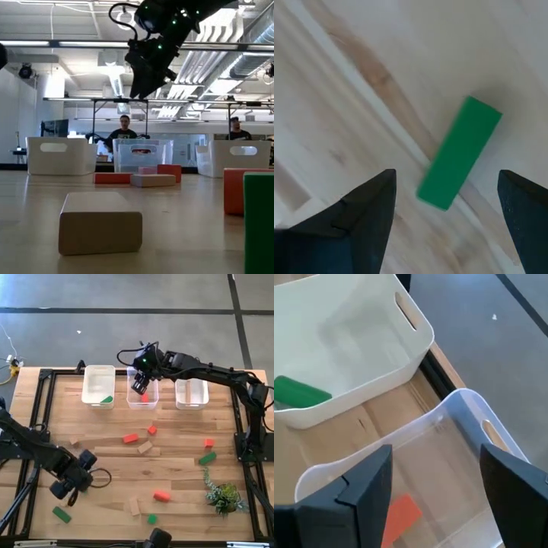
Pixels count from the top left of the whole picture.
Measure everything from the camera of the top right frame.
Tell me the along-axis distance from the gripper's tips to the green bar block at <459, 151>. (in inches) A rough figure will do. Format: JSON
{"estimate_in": 2}
